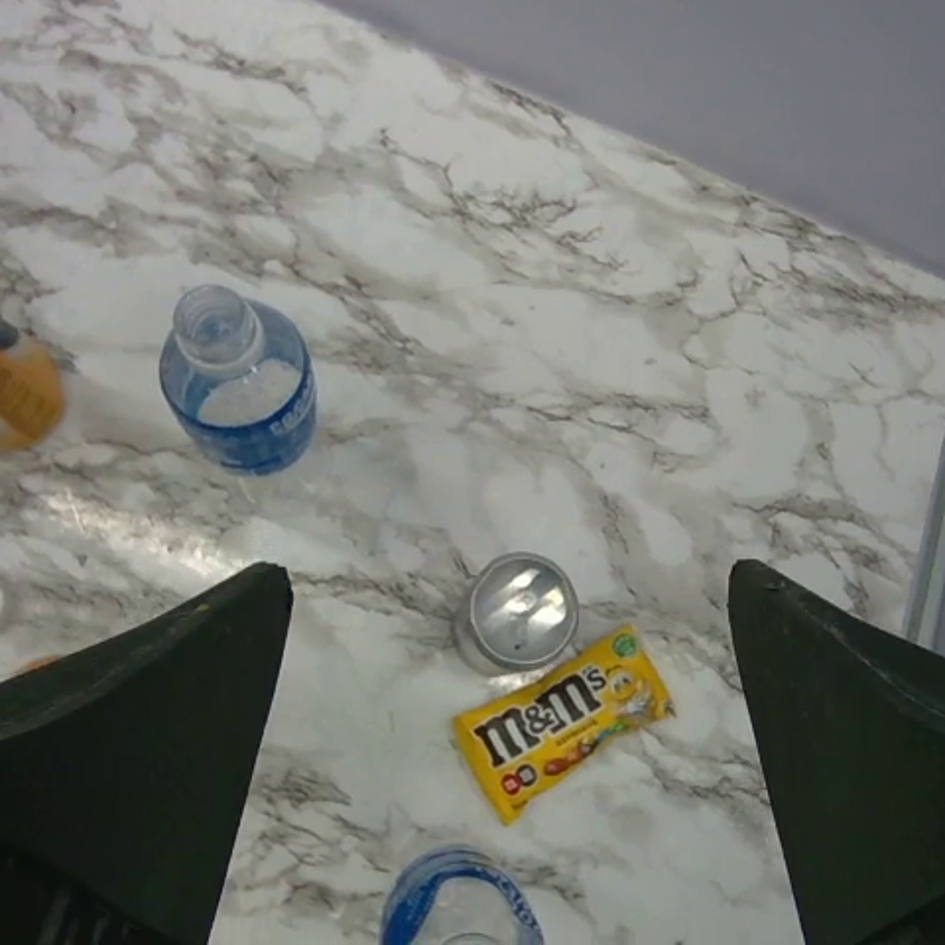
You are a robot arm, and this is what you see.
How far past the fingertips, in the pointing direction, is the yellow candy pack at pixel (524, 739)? Roughly 8.7 cm.
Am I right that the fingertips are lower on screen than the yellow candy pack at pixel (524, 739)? No.
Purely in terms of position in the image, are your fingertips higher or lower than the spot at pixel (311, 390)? Lower.
